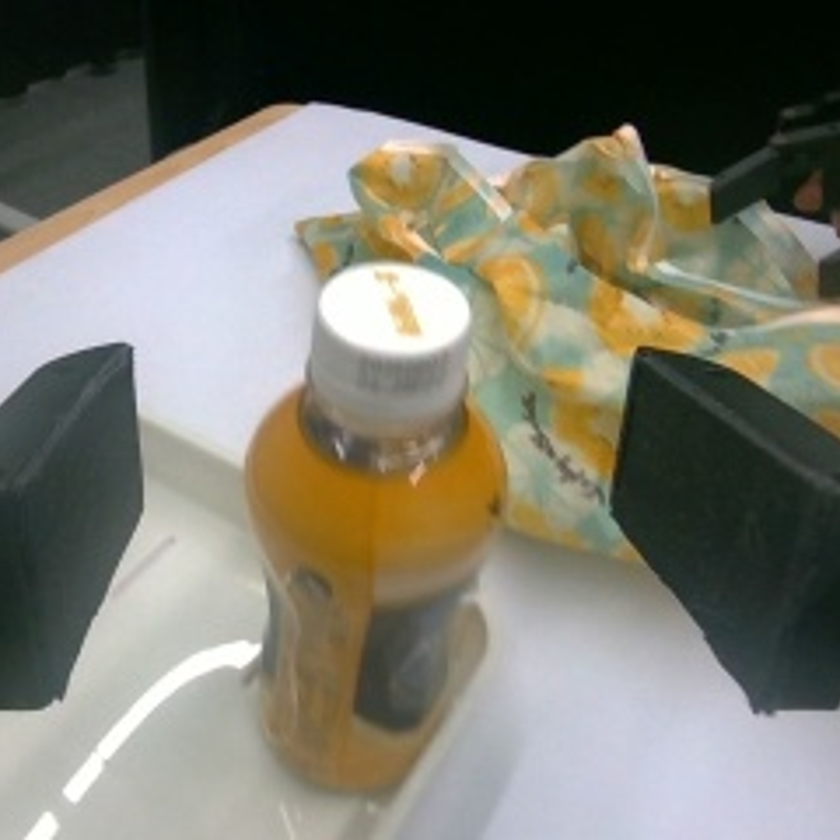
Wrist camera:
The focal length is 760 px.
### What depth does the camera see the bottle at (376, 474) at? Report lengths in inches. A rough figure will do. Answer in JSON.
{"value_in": 6}

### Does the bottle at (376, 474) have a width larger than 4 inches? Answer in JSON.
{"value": false}

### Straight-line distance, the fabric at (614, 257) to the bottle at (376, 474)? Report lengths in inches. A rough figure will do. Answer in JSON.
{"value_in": 13}

